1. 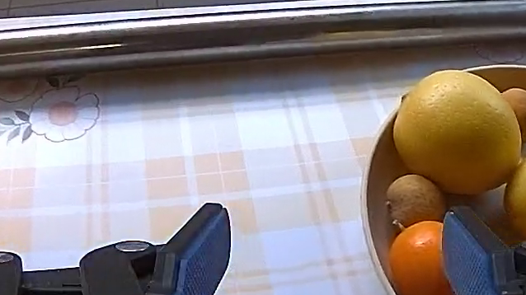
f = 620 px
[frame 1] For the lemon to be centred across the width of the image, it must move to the left.
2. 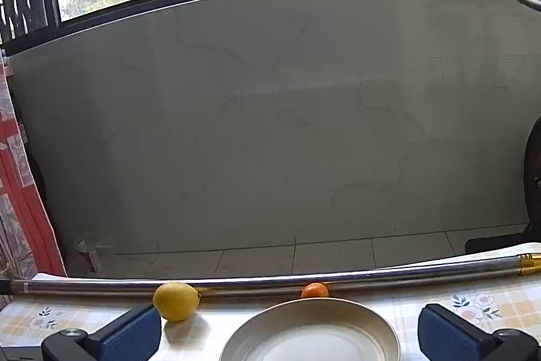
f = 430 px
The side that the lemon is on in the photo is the left.
